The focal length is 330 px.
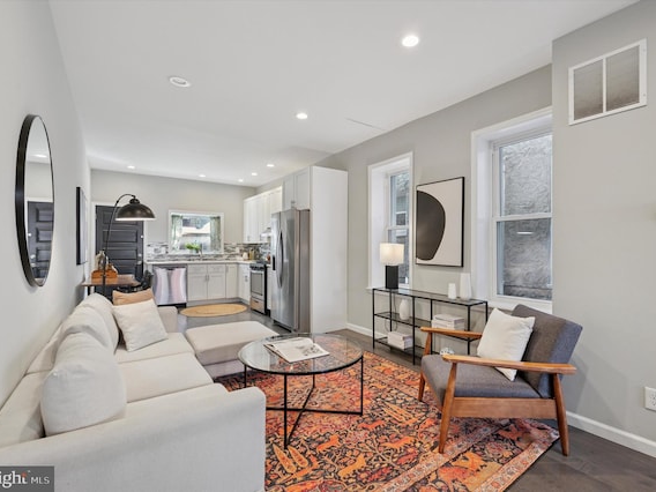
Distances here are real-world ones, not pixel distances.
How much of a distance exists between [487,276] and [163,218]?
658 cm

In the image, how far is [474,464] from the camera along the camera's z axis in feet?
6.14

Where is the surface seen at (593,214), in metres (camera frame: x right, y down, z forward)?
(1.81, -0.22, 2.16)

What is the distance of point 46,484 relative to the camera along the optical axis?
109 cm

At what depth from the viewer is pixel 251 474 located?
4.86ft

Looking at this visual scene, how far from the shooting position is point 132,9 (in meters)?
2.17

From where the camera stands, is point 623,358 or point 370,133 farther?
point 370,133

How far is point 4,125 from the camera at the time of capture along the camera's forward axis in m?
1.36

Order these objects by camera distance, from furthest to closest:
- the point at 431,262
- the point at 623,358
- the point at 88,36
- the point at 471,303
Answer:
the point at 431,262 → the point at 471,303 → the point at 88,36 → the point at 623,358

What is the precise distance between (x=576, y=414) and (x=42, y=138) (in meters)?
3.80

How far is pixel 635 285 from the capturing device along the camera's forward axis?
1964 millimetres

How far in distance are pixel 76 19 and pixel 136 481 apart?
2.78m

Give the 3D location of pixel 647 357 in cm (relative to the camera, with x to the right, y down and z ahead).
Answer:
(195, 68, 191)

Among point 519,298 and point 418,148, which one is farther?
point 418,148

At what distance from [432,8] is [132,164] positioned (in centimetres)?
593

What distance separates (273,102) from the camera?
3475mm

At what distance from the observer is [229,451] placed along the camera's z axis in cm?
141

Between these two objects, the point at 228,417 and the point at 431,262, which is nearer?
the point at 228,417

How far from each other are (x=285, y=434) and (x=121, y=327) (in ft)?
5.50

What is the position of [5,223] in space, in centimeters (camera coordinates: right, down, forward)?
(-129, -9, 139)

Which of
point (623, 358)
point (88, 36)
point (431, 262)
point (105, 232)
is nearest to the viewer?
point (623, 358)

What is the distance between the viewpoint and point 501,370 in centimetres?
219

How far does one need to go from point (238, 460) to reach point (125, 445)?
46 centimetres
